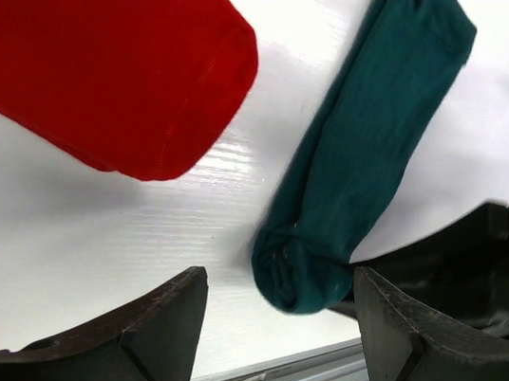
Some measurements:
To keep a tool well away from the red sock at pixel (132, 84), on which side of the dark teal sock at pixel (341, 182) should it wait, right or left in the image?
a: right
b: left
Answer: a
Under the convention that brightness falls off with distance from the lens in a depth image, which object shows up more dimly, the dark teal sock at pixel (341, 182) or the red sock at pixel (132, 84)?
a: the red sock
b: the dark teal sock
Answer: b
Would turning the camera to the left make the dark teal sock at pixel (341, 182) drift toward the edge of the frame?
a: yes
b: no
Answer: a
